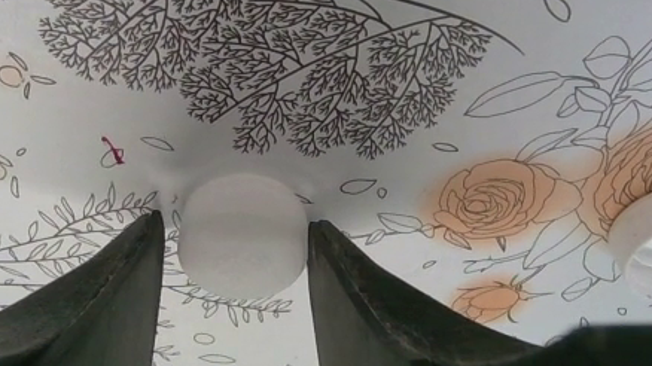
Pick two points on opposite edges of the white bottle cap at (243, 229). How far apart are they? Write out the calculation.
Physical size ≈ 3.1 cm
Edges: (243, 173), (243, 299)
Apparent size = 299 - 173 = 126 px
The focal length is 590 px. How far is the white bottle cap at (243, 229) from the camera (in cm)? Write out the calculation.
Distance from the camera = focal length * physical size / apparent size = 590 * 3.1 / 126 = 14.5 cm
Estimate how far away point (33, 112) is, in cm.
13.4
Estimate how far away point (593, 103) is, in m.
0.126
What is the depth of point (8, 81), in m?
0.129
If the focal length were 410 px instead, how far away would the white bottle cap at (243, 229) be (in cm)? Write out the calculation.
Distance from the camera = focal length * physical size / apparent size = 410 * 3.1 / 126 = 10.1 cm
